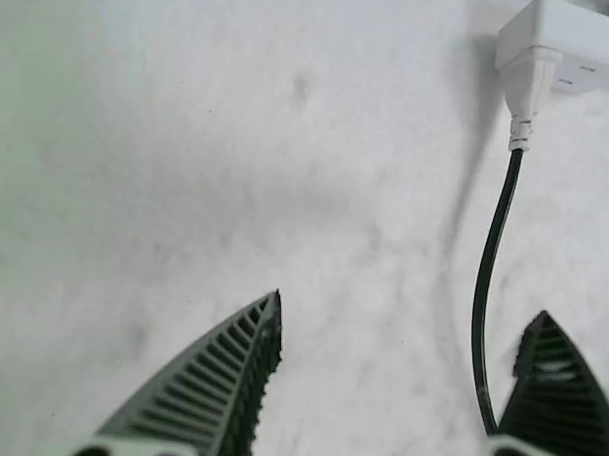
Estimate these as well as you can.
What is the depth value of the point at (121, 420)?
(1) 4.5 cm
(2) 14.3 cm
(3) 8.0 cm
(4) 2.5 cm
Answer: 3
the depth at the point at (272, 210)?
(1) 31.4 cm
(2) 17.6 cm
Answer: 2
what depth is the point at (220, 247) at
(1) 17.2 cm
(2) 10.6 cm
Answer: 1
Give me the depth of the point at (237, 153).
(1) 32.6 cm
(2) 110.1 cm
(3) 17.8 cm
(4) 60.0 cm
Answer: 3
Check whether the distance from the camera to the point at (145, 72) is below 10 cm.
(1) No
(2) Yes
Answer: 1
Distance of the point at (188, 24) from the lens?
(1) 30.9 cm
(2) 52.4 cm
(3) 18.2 cm
Answer: 3
How far away does the point at (587, 237) sit from the point where this was shot?
(1) 19.1 cm
(2) 29.2 cm
Answer: 1
Distance, the point at (220, 247) to the point at (272, 210)?
(1) 0.3 cm
(2) 0.6 cm
(3) 2.5 cm
(4) 1.2 cm
Answer: 3
